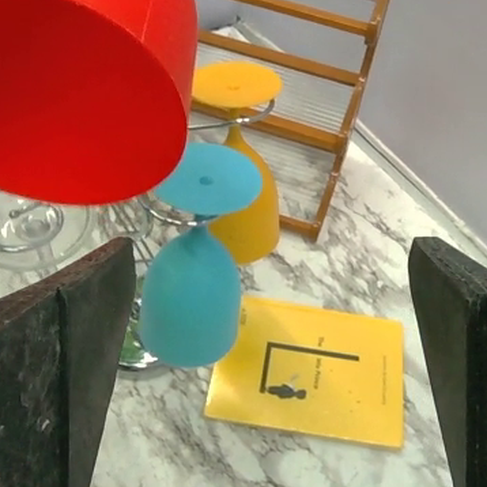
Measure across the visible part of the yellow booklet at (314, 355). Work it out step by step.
Physical size ≈ 14.3 cm
Opposite edges: (302, 431), (322, 309)
Size in the image = sqrt((322 - 302)^2 + (431 - 309)^2) = 124 px
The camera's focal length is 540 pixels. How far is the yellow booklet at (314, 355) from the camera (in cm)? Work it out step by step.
Depth = focal length * physical size / size in the image = 540 * 14.3 / 124 = 62.3 cm
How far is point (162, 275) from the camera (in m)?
0.39
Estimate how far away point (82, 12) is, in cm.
12.8
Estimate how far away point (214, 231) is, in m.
0.48
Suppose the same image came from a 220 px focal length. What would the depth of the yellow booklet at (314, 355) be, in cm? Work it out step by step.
Depth = focal length * physical size / size in the image = 220 * 14.3 / 124 = 25.4 cm
